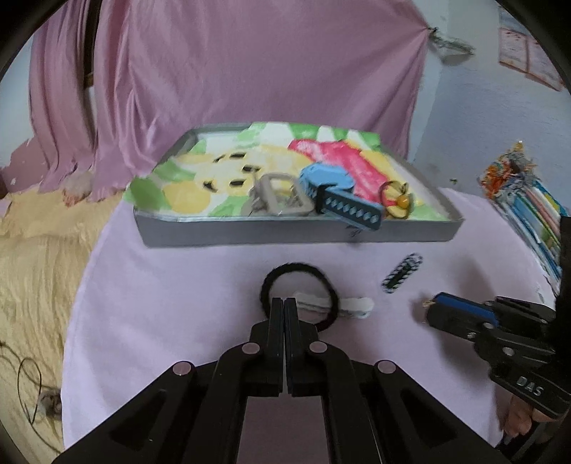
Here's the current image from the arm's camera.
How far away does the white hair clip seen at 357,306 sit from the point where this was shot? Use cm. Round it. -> The camera is 14 cm from the white hair clip seen at 357,306.
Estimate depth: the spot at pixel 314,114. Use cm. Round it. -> 85 cm from the camera.
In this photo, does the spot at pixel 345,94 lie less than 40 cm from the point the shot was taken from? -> No.
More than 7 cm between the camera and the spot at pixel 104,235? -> Yes.
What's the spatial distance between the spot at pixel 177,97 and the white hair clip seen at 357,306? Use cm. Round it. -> My estimate is 93 cm.
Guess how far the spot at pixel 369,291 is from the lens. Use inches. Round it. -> 6 in, roughly.
